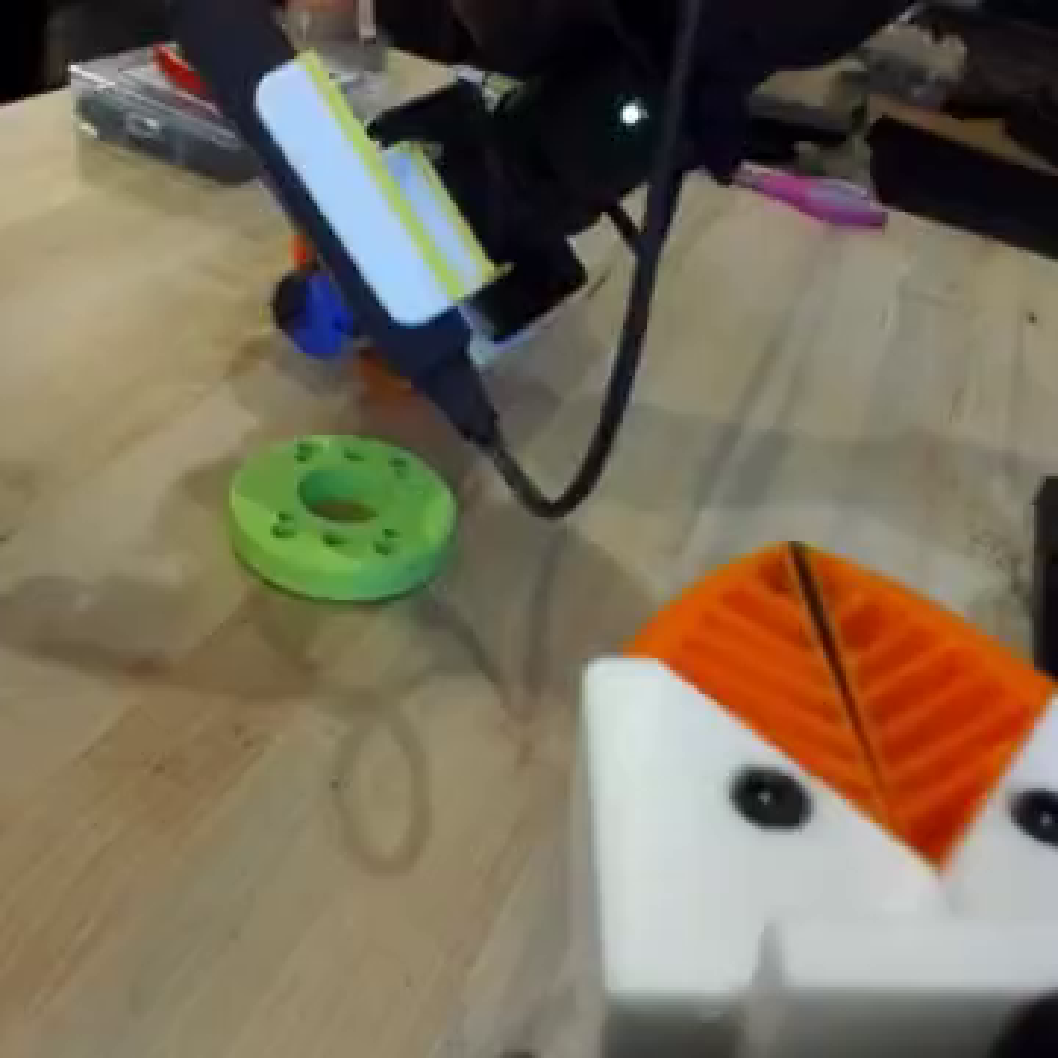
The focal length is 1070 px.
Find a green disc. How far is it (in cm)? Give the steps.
Position in the image: (342, 509)
Endpoints: (230, 518), (454, 518)
Size in pixels = 454 - 230 = 224 px
True size: about 8.6 cm
Depth = focal length * true size / size in pixels = 1070 * 8.6 / 224 = 41.1 cm
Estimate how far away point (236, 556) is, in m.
0.415
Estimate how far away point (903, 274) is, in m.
0.799
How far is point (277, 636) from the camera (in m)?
0.387
